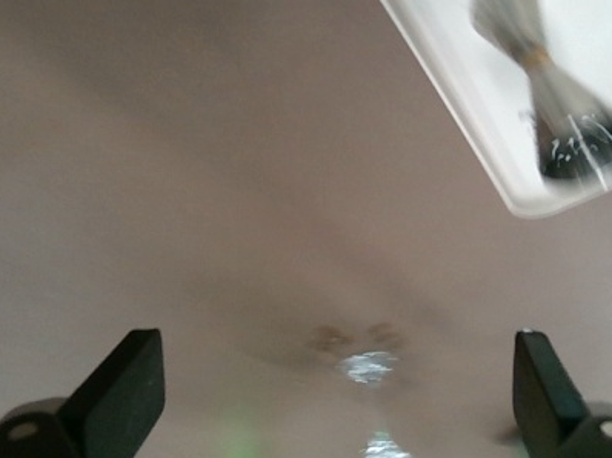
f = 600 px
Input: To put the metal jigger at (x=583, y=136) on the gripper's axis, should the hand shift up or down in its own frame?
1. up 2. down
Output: 1. up
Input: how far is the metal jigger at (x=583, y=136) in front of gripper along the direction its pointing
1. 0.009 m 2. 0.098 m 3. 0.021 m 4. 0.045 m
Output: 2. 0.098 m
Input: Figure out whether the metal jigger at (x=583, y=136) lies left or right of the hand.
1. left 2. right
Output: 2. right
